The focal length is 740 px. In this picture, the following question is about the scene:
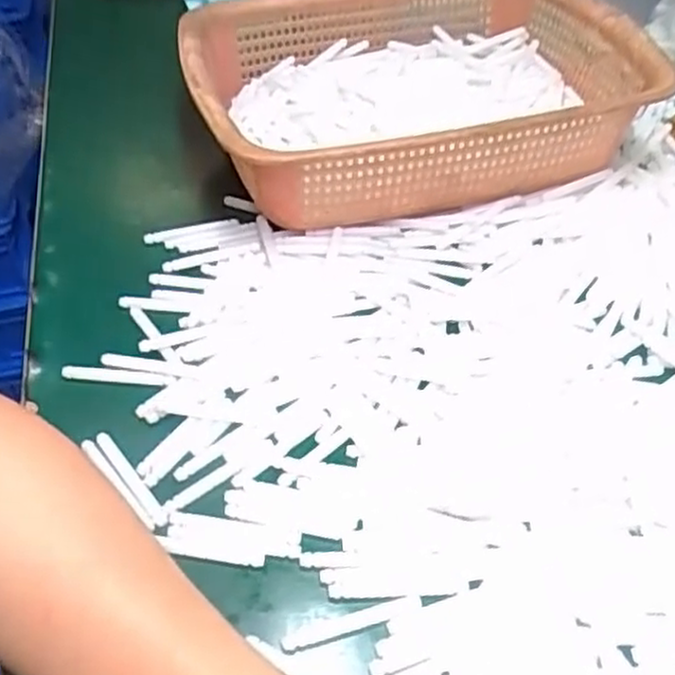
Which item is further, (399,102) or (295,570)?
(399,102)

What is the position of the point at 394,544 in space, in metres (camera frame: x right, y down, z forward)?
(0.025, 0.092, 0.328)

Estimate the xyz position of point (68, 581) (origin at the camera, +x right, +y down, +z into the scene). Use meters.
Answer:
(-0.096, 0.087, 0.265)

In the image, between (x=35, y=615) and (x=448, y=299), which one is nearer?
(x=35, y=615)

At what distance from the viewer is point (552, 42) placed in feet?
1.758

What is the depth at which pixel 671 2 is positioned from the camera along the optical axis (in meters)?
0.573

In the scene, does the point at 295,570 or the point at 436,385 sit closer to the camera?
the point at 295,570

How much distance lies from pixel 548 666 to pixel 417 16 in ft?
1.492

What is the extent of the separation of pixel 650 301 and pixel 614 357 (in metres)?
0.047

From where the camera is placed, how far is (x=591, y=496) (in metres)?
0.338

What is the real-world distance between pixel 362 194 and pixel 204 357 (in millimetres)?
133

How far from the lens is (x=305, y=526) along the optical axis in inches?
13.08

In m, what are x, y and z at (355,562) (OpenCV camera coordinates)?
(0.008, 0.098, 0.324)

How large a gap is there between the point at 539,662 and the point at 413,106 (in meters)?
0.361

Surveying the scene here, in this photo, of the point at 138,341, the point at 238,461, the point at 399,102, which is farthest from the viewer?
the point at 399,102

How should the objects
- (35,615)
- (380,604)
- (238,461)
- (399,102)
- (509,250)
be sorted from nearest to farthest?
(35,615)
(380,604)
(238,461)
(509,250)
(399,102)

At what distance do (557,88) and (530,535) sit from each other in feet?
1.102

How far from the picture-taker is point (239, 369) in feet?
1.260

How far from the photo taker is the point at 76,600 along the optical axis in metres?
0.260

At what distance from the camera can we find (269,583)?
0.318 metres

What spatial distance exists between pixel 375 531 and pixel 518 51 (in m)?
0.381

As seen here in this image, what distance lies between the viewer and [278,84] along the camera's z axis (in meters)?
0.525

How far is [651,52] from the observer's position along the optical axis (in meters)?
0.460
